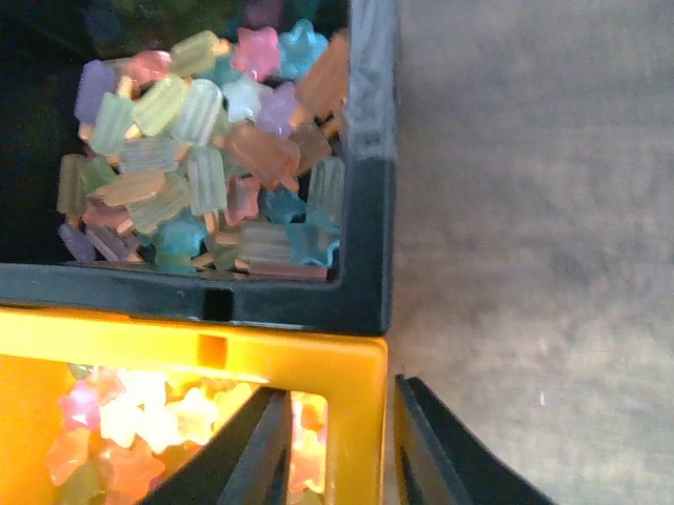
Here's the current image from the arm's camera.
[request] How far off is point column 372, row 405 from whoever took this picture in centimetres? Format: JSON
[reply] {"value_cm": 7.6}
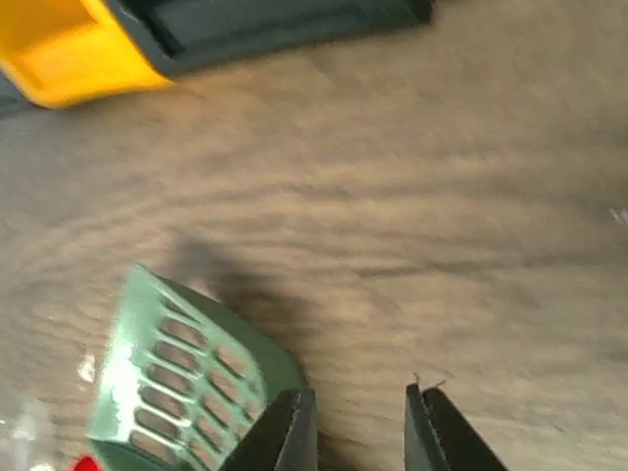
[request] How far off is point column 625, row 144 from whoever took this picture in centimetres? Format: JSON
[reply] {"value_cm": 13.1}
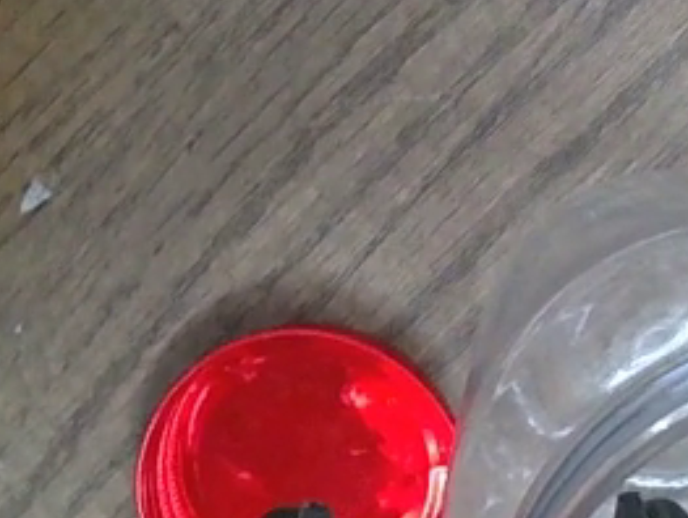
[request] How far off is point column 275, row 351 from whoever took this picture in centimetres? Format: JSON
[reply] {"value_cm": 20.4}
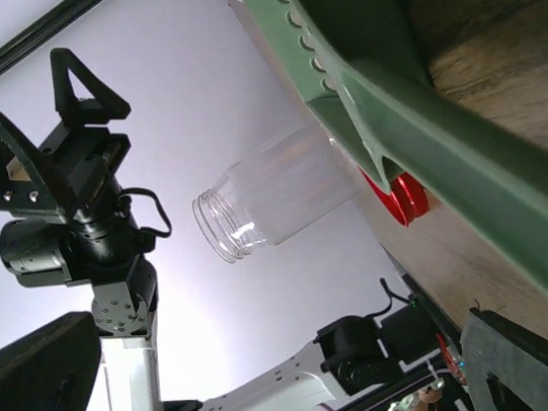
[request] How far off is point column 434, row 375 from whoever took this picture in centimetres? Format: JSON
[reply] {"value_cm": 78.6}
